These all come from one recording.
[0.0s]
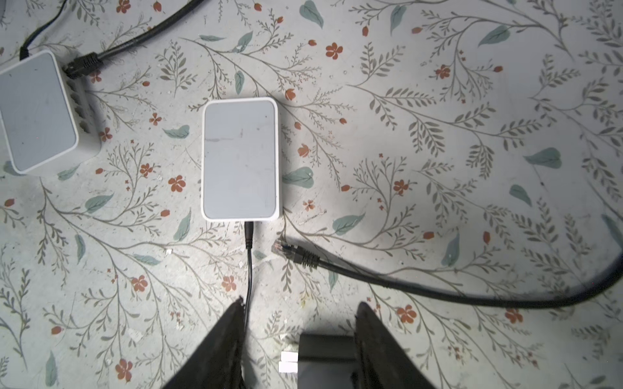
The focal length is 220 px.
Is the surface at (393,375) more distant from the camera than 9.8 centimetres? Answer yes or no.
no
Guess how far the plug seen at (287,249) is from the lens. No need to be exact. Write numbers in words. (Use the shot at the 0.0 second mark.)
nineteen centimetres
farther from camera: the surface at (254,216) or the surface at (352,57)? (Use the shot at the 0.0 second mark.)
the surface at (352,57)
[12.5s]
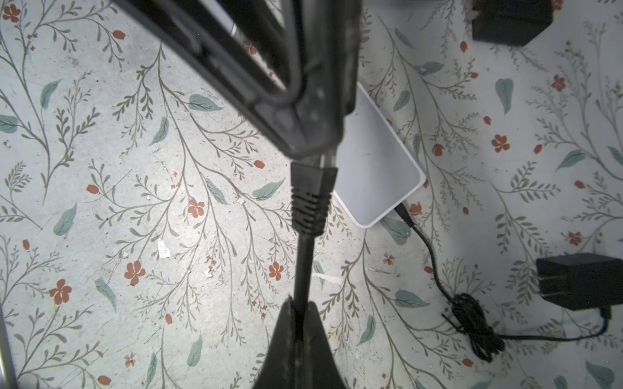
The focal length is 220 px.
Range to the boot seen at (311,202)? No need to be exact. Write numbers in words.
seven centimetres
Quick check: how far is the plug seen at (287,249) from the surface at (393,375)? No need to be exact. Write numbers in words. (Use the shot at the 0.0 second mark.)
fourteen centimetres
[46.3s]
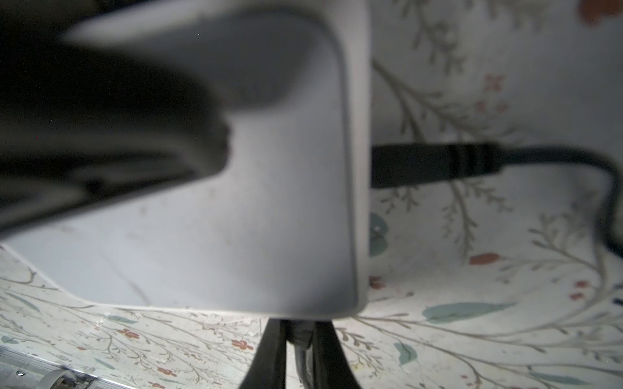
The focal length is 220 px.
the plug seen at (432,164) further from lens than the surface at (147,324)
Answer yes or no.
no
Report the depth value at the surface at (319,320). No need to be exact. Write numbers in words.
eight centimetres
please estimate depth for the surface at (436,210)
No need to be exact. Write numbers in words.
six centimetres
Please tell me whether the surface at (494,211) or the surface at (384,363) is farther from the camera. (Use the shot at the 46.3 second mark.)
the surface at (384,363)
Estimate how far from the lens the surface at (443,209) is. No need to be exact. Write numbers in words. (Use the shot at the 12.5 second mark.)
twenty centimetres
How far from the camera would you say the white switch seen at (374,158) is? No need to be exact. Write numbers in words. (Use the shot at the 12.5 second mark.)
eighteen centimetres
